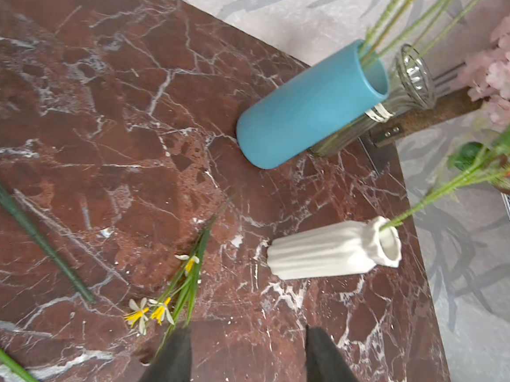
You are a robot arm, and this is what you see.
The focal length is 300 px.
### To blur out the white ribbed vase for privacy, which half of the image should I blur, left or right?
right

### If an object at the centre and the white ribbed vase were listed from left to right, would the white ribbed vase be listed after or before the centre object?
after

